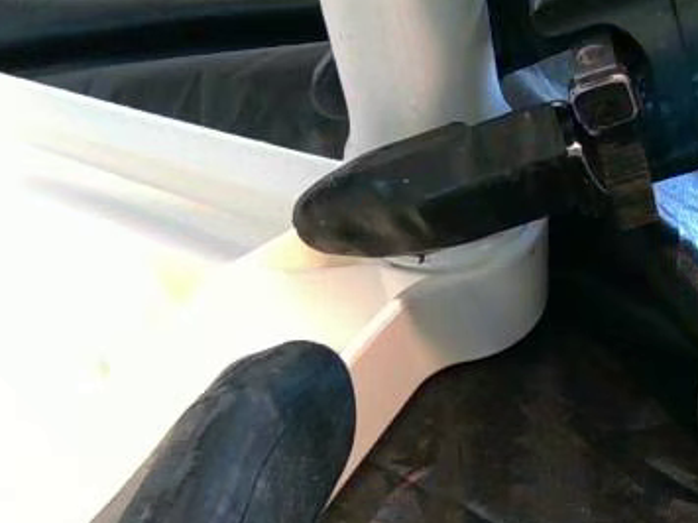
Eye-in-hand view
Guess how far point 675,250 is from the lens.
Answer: roughly 17.5 cm
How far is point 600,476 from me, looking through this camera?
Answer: roughly 16.1 cm
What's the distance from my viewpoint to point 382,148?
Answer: roughly 17.9 cm
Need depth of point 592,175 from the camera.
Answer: roughly 15.5 cm
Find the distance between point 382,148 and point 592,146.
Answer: roughly 4.9 cm
